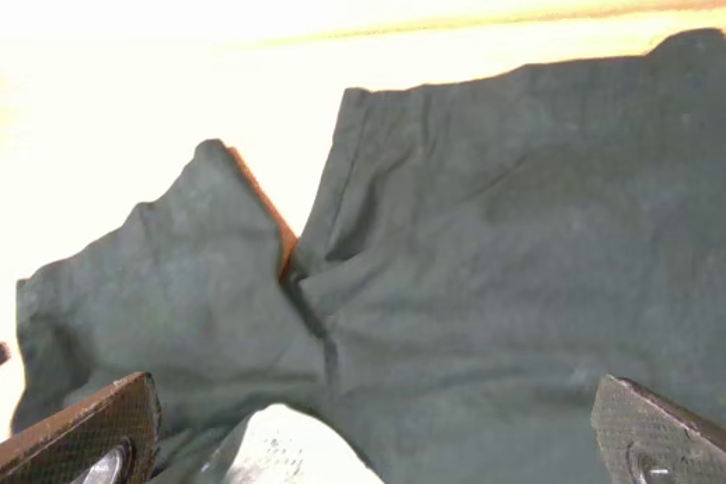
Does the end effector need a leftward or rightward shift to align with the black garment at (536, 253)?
Right.
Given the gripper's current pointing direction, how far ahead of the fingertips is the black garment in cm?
About 18.6 centimeters.
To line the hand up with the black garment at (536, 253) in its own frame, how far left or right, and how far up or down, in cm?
9.4 centimeters to the right / 6.3 centimeters down.
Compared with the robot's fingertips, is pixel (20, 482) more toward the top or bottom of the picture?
Bottom.
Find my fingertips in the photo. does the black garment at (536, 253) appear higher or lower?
Higher.
